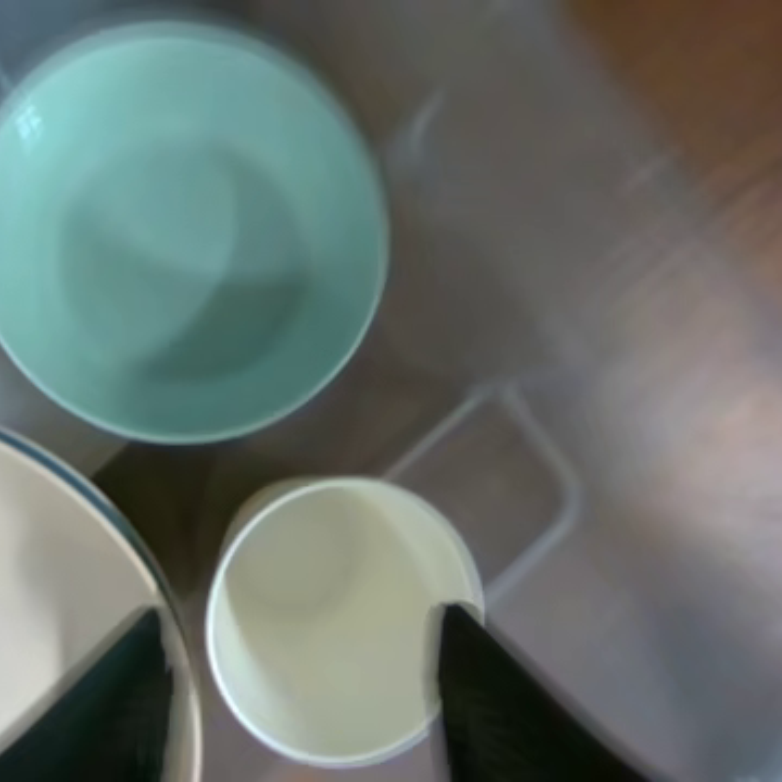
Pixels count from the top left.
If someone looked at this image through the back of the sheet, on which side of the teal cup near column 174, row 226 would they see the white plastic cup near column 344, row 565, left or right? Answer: left
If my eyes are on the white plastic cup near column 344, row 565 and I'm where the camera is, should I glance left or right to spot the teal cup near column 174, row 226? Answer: left
